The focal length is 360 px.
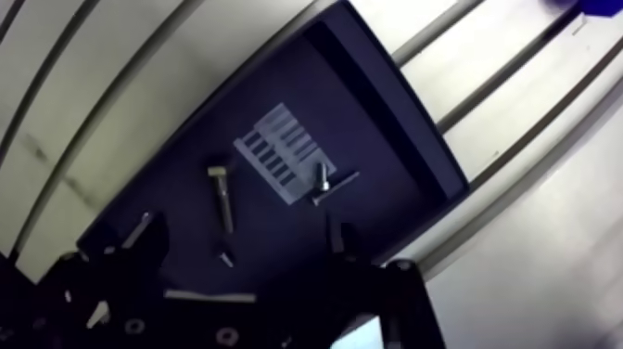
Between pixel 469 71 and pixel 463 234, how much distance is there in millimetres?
113

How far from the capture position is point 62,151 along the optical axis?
194 millimetres

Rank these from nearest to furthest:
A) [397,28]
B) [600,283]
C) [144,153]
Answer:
[397,28] < [144,153] < [600,283]

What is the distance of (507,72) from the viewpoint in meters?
0.20

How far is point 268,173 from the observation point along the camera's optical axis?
0.20 m

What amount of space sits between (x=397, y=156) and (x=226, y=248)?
0.12 m

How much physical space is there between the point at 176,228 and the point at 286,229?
0.231 feet

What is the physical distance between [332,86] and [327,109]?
1.3 cm

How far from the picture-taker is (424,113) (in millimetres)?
168

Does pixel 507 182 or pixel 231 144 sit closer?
pixel 231 144

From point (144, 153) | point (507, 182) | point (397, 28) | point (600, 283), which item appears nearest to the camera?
point (397, 28)

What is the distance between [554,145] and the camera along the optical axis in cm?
21.4

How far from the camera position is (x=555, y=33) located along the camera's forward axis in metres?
0.18

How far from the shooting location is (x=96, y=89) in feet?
0.59

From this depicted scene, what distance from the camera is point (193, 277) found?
23.0 centimetres

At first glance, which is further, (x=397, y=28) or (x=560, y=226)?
(x=560, y=226)

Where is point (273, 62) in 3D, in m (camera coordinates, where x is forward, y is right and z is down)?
(0.177, -0.018, -0.063)

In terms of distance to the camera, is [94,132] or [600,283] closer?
[94,132]

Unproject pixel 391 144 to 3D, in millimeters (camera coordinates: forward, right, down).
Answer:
(198, 48, -23)

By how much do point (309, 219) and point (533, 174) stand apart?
16.3 centimetres

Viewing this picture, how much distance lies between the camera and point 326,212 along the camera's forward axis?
0.21m

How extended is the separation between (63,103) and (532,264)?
1.192 feet

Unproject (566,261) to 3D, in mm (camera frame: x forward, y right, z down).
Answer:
(246, 228, 68)
